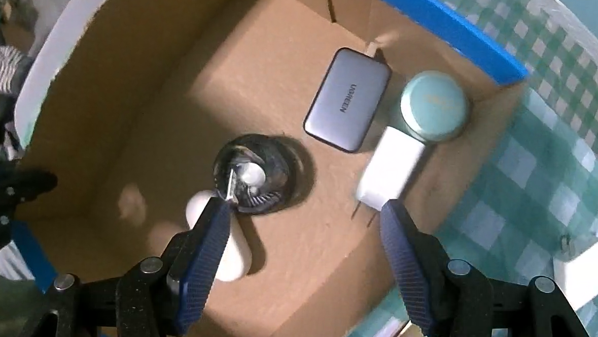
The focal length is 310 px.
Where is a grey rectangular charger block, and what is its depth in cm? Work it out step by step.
Position in the image: (348, 113)
Edge pixels: (327, 144), (367, 55)
Size in pixels = √((367 - 327)² + (144 - 55)²) = 98 px
Physical size ≈ 6.7 cm
Distance from the camera = focal length · physical size / size in pixels = 310 · 6.7 / 98 = 21.2 cm
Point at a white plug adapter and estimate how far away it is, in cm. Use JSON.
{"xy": [393, 169], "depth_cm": 18.9}
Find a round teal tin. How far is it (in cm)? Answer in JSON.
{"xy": [434, 105], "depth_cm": 17.5}
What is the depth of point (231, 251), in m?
0.219
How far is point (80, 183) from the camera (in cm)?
23.5
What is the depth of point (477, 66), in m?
0.151
